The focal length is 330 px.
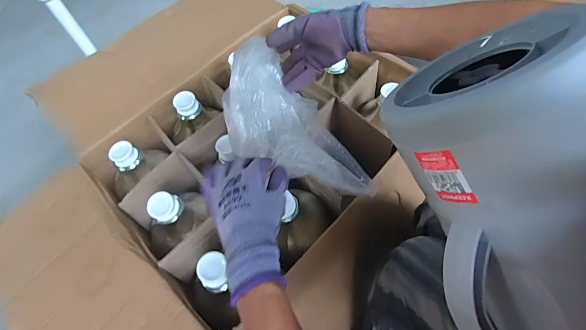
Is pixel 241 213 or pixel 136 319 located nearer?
pixel 241 213

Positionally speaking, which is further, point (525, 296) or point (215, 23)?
point (215, 23)

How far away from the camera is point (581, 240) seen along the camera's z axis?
8.34 inches

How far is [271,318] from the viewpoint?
281 mm

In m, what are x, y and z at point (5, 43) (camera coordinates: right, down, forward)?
(-1.227, -0.520, 1.419)

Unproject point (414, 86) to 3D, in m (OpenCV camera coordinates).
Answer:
(0.105, -0.068, 0.283)

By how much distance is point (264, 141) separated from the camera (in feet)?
1.593

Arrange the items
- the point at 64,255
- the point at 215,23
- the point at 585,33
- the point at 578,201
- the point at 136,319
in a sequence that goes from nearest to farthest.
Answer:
the point at 585,33 → the point at 578,201 → the point at 136,319 → the point at 64,255 → the point at 215,23

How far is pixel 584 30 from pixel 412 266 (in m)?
0.271

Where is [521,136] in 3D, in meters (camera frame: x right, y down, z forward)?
(0.130, -0.017, 0.187)

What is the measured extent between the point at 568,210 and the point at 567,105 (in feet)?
0.221

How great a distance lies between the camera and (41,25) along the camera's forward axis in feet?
4.788

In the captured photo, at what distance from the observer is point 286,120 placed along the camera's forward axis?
464 mm

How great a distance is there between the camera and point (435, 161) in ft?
0.734

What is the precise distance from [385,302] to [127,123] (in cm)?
57.8

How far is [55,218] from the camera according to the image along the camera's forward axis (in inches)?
22.56

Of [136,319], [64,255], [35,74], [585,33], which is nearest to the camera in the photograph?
[585,33]

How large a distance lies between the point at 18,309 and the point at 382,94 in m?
0.702

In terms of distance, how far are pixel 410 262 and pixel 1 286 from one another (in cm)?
63.9

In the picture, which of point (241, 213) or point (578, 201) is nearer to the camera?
point (578, 201)

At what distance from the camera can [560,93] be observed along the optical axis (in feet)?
0.573

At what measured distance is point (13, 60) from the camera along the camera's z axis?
1.401 metres

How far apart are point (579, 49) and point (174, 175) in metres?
0.600
